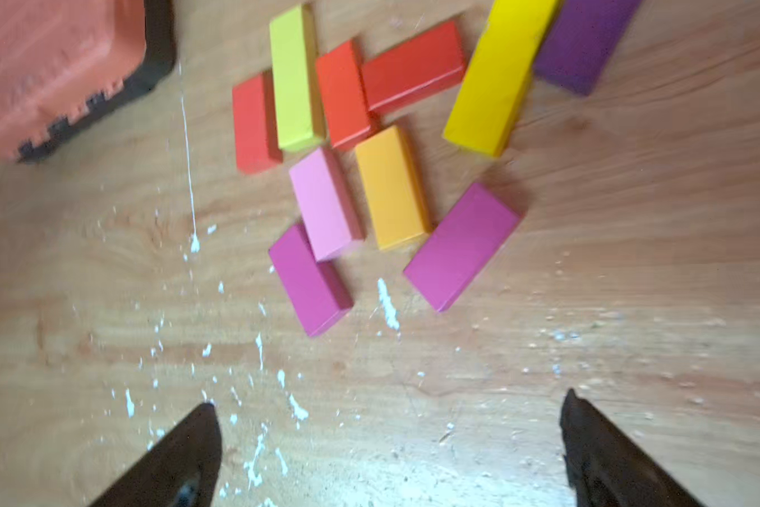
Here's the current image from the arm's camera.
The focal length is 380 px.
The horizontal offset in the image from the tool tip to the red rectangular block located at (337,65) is 4 cm left.
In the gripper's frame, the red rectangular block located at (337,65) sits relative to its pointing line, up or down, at 6 cm up.
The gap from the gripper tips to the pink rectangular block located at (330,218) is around 15 cm.
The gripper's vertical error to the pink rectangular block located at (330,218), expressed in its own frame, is 2 cm down.
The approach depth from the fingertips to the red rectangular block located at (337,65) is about 19 cm.
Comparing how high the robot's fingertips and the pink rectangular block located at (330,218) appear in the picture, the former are lower.
